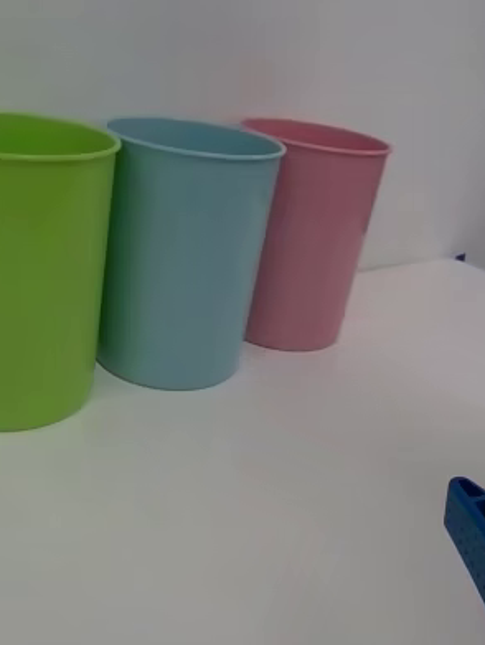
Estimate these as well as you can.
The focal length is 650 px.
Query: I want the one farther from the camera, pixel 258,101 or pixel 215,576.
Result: Pixel 258,101 sits farther back.
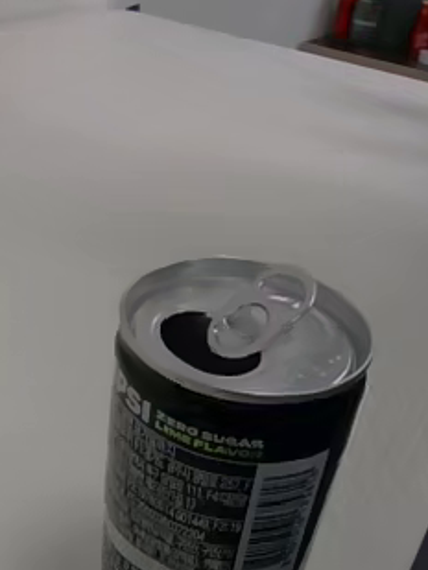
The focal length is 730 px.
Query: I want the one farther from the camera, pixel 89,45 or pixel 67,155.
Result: Pixel 89,45 sits farther back.
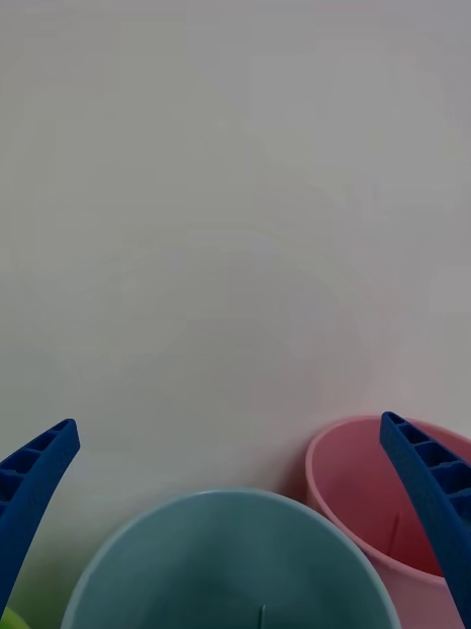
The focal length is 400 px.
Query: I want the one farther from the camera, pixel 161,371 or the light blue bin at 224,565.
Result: The light blue bin at 224,565 sits farther back.
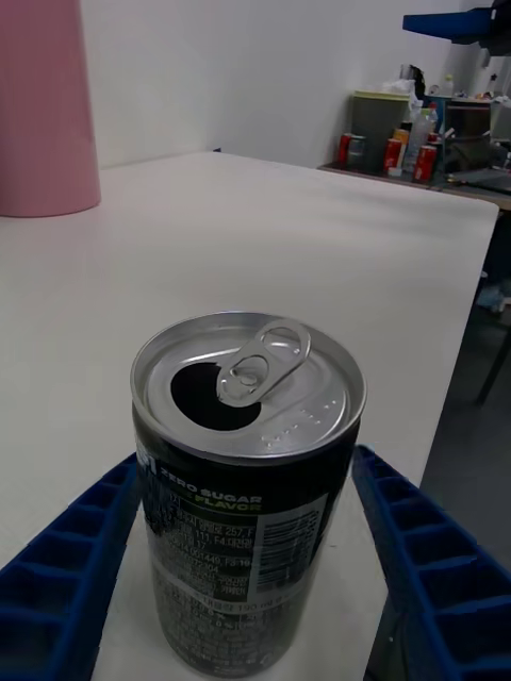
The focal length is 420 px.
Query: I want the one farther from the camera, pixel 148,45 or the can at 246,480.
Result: Pixel 148,45 sits farther back.
